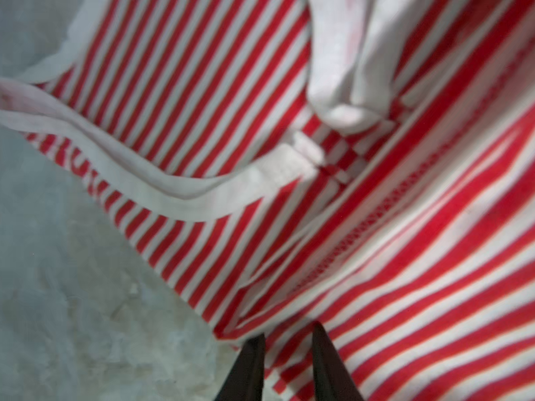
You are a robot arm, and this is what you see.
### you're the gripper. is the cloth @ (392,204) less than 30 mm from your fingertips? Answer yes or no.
No

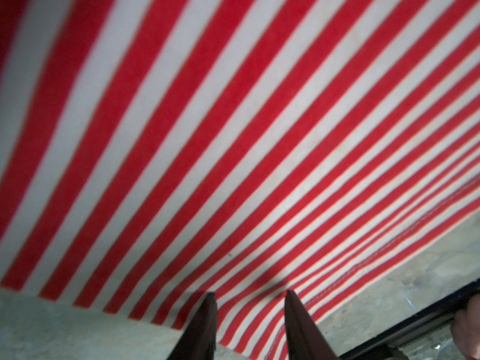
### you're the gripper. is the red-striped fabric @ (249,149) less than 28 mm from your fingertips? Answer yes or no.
No

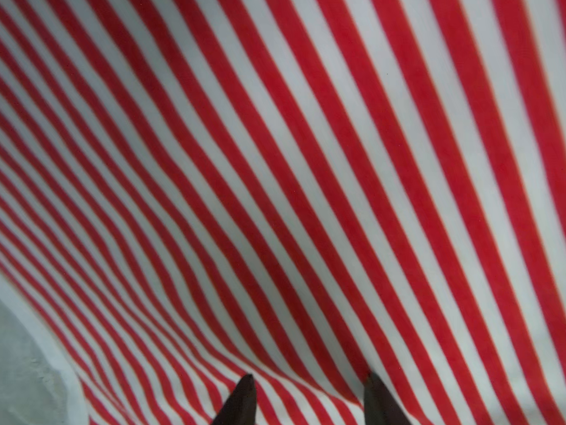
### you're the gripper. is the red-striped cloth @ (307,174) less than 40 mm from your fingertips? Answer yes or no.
No

